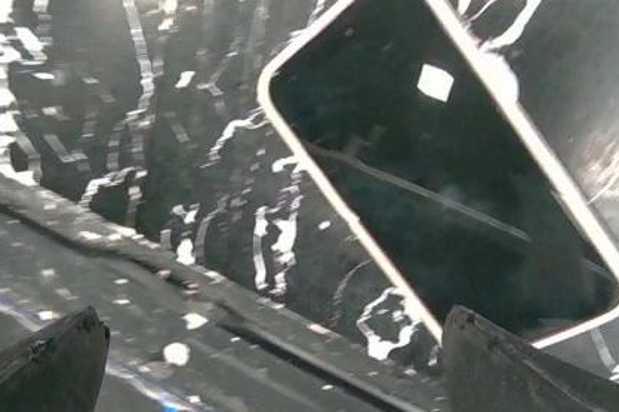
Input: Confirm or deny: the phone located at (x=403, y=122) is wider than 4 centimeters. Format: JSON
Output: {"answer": true}
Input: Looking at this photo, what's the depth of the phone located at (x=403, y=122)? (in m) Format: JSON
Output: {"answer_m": 0.211}
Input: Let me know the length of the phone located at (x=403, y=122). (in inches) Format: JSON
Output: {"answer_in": 6.0}
